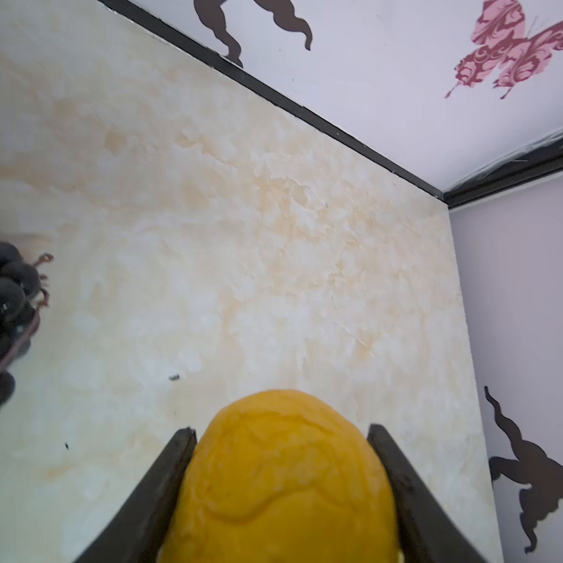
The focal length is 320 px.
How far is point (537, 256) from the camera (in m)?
0.585
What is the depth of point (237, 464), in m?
0.070
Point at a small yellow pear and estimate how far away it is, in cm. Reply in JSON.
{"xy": [284, 482], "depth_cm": 6.8}
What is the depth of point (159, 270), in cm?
25.6
